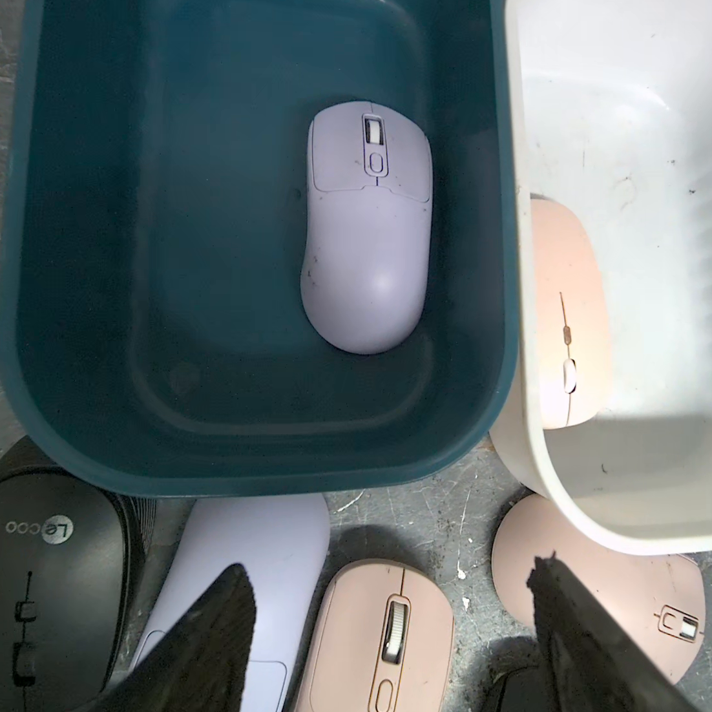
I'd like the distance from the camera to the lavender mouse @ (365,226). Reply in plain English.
The lavender mouse @ (365,226) lies at roughly 0.181 m from the camera.
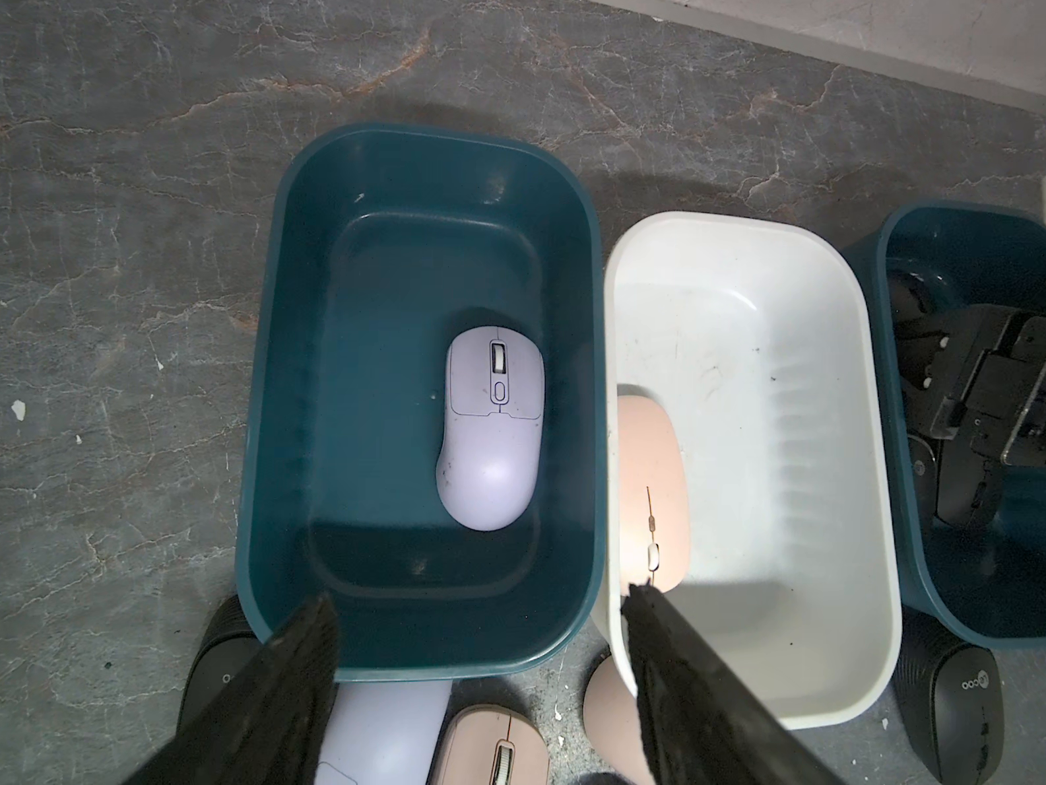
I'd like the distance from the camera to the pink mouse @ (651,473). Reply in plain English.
The pink mouse @ (651,473) lies at roughly 0.260 m from the camera.
